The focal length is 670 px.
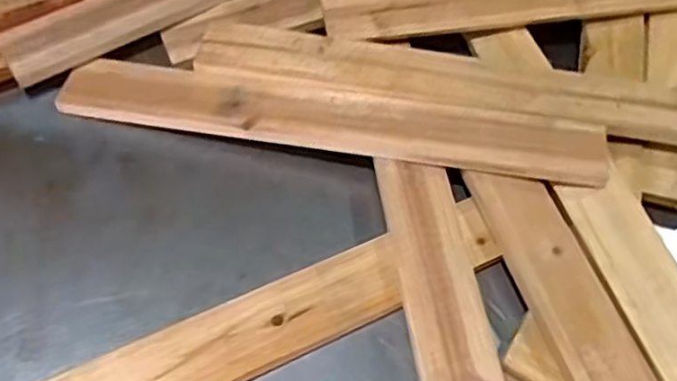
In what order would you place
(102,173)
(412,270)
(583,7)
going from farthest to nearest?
(583,7) > (102,173) > (412,270)

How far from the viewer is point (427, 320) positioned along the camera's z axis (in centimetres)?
50.2

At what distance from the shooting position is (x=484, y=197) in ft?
1.872

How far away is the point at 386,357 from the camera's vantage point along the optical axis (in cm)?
51.7

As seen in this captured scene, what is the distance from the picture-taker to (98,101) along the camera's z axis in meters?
0.602

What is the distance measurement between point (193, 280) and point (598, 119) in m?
0.378

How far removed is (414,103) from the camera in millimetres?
592

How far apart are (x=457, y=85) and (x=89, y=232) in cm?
34.4

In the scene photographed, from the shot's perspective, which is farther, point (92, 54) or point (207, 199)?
point (92, 54)

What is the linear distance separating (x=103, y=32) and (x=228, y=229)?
0.776 ft

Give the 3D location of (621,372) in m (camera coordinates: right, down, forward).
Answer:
(0.209, 0.134, 0.492)

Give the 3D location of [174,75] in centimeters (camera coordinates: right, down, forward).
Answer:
(-15.0, -10.6, 61.6)

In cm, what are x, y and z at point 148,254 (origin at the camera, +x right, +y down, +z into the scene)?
(-15.3, 5.2, 54.3)

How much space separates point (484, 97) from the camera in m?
0.607

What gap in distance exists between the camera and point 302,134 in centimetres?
59.0

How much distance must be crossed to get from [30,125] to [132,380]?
0.263 m

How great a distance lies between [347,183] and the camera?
585mm

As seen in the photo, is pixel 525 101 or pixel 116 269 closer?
pixel 116 269

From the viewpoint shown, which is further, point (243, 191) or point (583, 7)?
point (583, 7)

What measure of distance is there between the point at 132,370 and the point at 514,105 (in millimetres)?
390

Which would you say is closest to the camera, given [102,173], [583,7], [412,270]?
[412,270]

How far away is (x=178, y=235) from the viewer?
553 mm

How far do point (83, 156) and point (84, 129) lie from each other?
0.028 metres
